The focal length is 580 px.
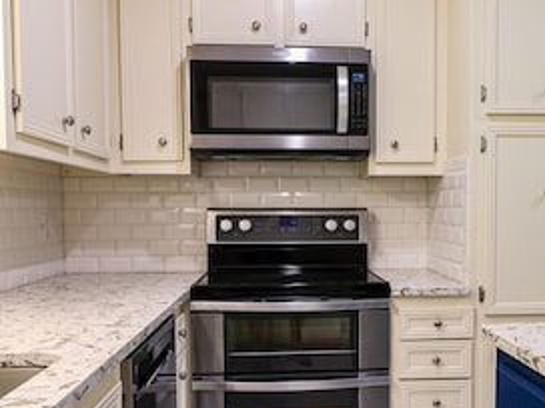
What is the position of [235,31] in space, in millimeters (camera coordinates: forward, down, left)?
(2695, -762, 152)

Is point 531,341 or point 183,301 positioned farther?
point 183,301

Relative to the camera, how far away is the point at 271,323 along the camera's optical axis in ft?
7.69

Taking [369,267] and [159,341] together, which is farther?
[369,267]

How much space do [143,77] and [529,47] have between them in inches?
65.9

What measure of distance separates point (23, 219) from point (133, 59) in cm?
84

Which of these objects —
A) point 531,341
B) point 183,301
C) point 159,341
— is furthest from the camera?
point 183,301

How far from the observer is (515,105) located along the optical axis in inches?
93.5

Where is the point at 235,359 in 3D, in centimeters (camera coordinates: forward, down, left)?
(233, 63, 14)

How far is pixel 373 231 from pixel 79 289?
1433 millimetres

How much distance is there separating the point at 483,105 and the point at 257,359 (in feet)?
4.57

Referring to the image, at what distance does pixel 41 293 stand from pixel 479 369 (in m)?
1.75

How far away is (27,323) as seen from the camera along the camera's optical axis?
5.19 feet

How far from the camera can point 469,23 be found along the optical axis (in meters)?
2.43

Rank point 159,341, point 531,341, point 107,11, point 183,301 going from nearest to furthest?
1. point 531,341
2. point 159,341
3. point 183,301
4. point 107,11

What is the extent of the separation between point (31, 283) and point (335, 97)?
1504mm

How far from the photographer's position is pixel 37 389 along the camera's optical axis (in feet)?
3.26

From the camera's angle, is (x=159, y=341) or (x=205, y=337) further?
(x=205, y=337)

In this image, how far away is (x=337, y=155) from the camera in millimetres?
2651

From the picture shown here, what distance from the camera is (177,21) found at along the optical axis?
8.91 feet

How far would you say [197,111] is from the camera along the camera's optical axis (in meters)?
2.57

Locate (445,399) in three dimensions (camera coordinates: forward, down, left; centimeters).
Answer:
(234, 82, -73)

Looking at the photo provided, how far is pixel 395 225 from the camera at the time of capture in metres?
2.96
